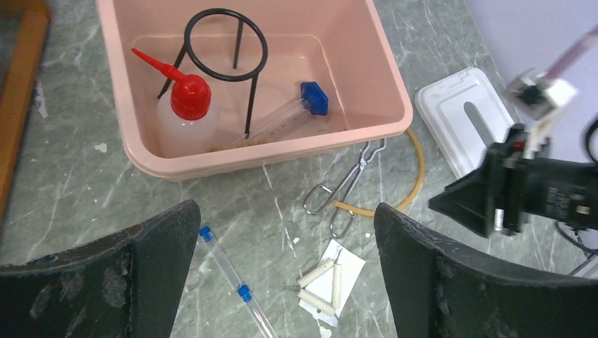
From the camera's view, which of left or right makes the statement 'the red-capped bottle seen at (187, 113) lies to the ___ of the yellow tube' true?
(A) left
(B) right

(A) left

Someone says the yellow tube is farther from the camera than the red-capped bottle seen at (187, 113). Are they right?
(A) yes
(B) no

(A) yes

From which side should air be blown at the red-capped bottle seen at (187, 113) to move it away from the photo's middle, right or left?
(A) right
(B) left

(A) right

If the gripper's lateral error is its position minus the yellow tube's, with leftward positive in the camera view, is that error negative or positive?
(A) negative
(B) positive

(B) positive

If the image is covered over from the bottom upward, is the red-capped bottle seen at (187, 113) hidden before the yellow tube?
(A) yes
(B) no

(B) no

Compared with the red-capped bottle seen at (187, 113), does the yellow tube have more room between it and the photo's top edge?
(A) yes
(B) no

(A) yes

